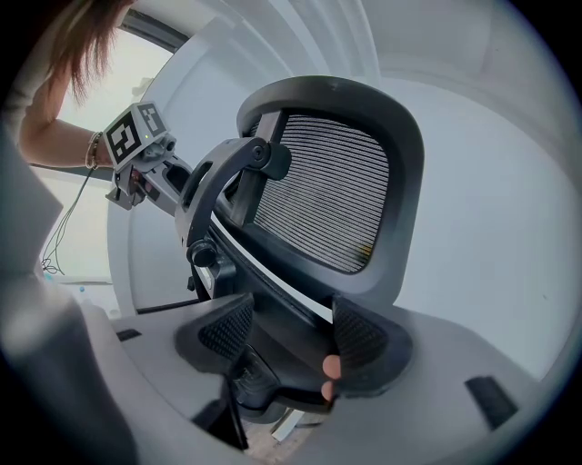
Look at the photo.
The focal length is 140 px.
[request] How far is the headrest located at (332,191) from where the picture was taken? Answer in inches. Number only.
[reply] 4.2
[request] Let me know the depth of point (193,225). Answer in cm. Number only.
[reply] 9.7
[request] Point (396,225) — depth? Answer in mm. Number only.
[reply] 92
